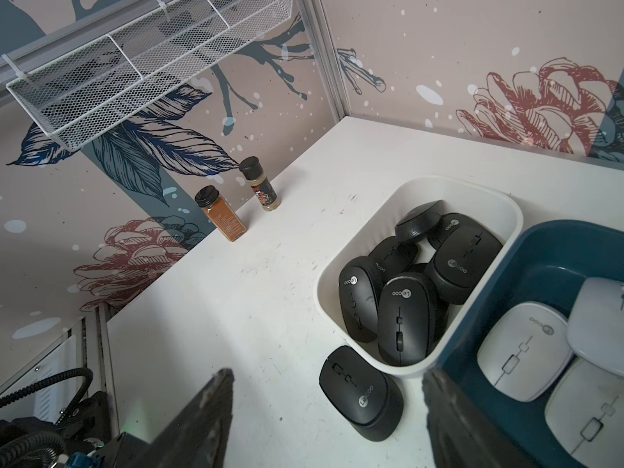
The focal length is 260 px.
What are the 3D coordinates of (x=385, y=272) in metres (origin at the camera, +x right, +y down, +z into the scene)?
(0.098, 0.046, 0.340)

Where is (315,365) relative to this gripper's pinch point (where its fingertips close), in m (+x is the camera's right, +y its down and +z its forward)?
(-0.002, 0.106, 0.242)

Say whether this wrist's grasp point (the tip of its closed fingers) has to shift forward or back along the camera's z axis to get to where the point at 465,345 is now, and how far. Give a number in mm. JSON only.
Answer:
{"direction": "forward", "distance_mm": 151}

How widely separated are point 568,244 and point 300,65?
2.089 ft

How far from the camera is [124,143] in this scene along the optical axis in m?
0.516

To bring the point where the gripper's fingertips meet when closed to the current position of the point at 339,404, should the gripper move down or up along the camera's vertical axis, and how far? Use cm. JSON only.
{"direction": "down", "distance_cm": 11.6}

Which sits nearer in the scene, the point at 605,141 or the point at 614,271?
the point at 614,271

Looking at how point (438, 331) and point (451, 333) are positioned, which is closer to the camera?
point (451, 333)

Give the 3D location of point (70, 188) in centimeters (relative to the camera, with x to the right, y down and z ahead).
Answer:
(-42.8, -7.5, 49.7)

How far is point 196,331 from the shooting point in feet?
1.469

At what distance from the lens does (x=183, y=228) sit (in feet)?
2.101

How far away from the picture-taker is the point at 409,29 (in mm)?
484

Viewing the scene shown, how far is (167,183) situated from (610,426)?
70.9 centimetres

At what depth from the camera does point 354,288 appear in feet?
1.046

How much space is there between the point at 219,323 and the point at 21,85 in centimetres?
40.9

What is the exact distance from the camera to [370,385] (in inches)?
10.60

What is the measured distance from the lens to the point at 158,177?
1.869 feet

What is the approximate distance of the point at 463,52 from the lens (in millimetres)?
438

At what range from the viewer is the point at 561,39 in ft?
1.101

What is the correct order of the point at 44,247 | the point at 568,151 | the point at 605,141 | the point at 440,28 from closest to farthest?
the point at 605,141, the point at 568,151, the point at 440,28, the point at 44,247

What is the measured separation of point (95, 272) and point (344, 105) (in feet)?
2.293

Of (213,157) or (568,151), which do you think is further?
(213,157)

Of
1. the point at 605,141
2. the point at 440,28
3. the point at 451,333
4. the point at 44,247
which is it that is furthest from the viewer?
the point at 44,247

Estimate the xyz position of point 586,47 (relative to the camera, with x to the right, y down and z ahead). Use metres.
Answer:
(0.366, -0.232, 0.322)

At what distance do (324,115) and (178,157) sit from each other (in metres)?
0.398

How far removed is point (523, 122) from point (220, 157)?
2.012 feet

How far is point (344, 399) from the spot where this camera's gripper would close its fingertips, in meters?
0.212
